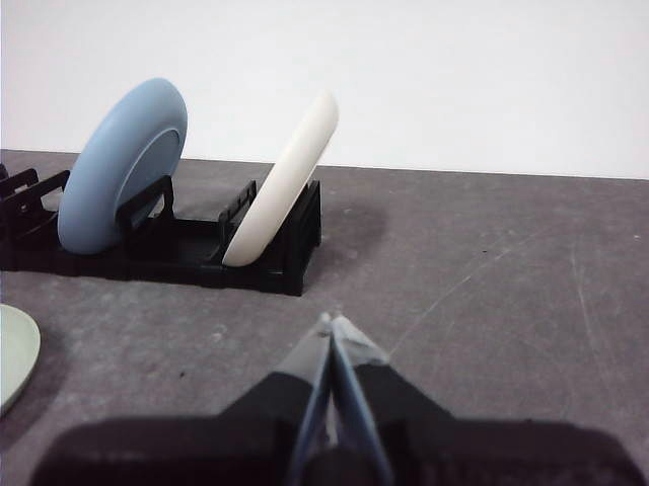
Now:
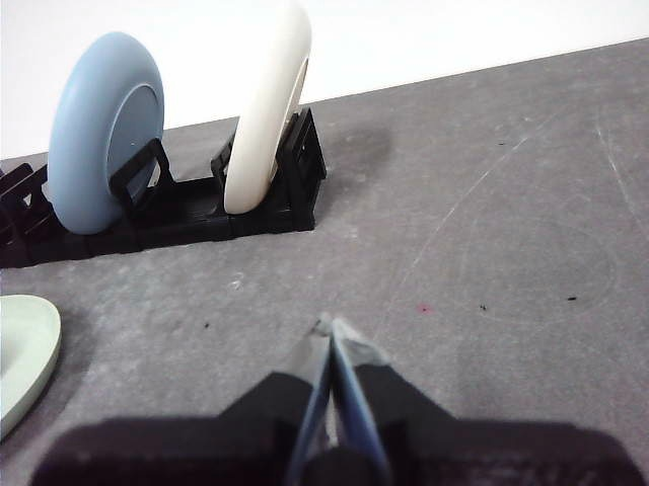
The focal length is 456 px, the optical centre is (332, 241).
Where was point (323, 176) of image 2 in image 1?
[318, 244]
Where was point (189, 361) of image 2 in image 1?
[159, 409]
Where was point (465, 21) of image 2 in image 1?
[470, 128]
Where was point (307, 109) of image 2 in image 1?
[317, 182]
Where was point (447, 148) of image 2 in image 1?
[436, 243]
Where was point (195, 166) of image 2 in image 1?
[194, 204]
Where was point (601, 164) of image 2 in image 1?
[571, 293]
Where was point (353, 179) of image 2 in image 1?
[345, 253]
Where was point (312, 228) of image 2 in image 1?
[300, 294]
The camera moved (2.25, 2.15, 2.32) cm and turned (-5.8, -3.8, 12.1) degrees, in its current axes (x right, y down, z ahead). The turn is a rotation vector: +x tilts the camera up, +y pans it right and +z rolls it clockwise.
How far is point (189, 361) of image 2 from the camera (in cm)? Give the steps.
Match in image 1: (159, 409)
Lens distortion: small
Without the rotation = (159, 409) rotated by (5.8, 3.8, -12.1) degrees = (230, 383)
Shift in x = 230 - 189 = 41 px
Pixels from centre = 230 - 332 = -102 px
Depth = (focal length * move right - pixels from centre * move ahead) / shift = (456 * 2.25 - (-102) * 2.32) / 41 = (1026 - (-236.64)) / 41 = 1262.64 / 41 = 30.8 cm
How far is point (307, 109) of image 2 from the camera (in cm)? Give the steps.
Match in image 1: (317, 182)
Lens distortion: small
Without the rotation = (317, 182) rotated by (5.8, 3.8, -12.1) degrees = (330, 136)
Shift in y = 136 - 109 = 27 px
Pixels from centre = 136 - 241 = -105 px
Depth = (focal length * move down - pixels from centre * move ahead) / shift = (456 * 2.15 - (-105) * 2.32) / 27 = (980.4 - (-243.6)) / 27 = 1224 / 27 = 45.3 cm
